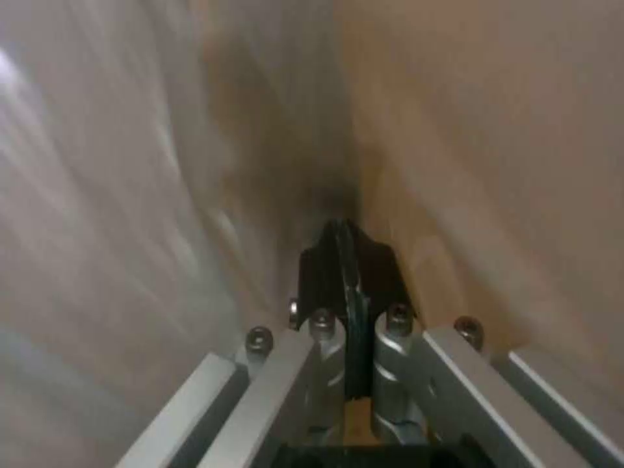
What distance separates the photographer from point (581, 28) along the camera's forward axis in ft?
0.477

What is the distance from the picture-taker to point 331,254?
123 mm

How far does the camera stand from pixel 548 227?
0.166m

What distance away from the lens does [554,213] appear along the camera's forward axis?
6.43 inches

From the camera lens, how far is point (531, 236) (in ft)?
0.564

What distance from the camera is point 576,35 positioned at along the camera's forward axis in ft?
0.482

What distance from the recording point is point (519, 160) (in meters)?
0.168
